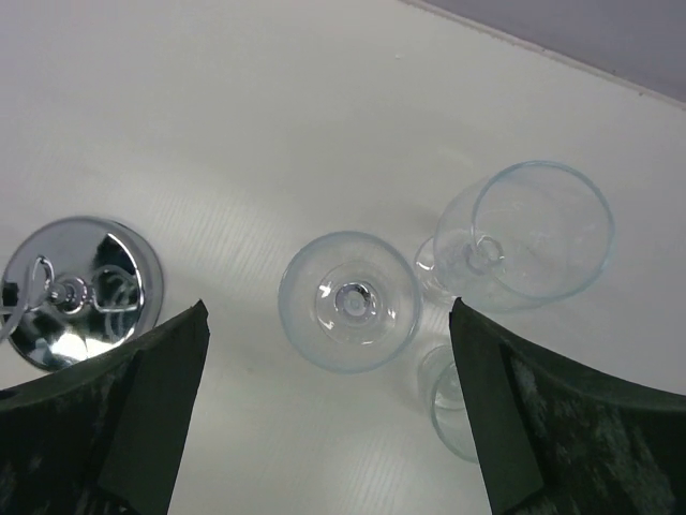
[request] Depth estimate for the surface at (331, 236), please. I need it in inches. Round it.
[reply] around 15 in
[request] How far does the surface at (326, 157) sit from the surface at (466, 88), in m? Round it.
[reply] around 0.15 m
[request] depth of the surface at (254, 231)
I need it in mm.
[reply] around 391 mm
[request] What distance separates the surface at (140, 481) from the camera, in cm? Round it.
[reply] around 10 cm
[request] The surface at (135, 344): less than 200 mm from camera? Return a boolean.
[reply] true
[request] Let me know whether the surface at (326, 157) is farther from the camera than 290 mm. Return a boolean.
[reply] true
